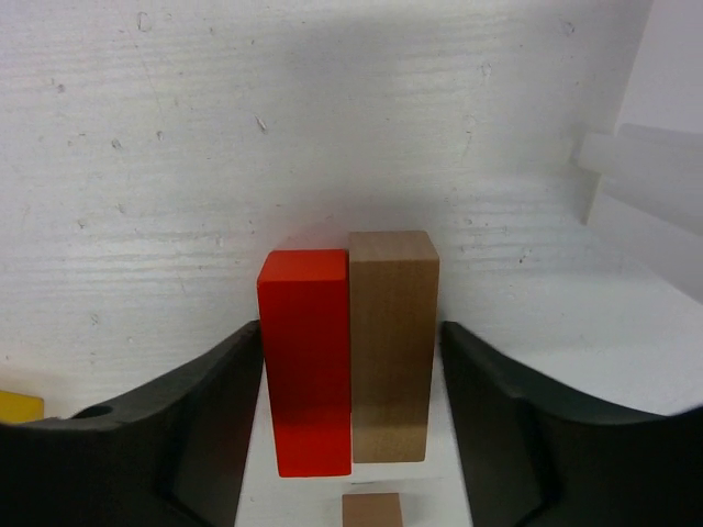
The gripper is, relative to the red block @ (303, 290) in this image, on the right.
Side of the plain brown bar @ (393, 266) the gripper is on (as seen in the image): left
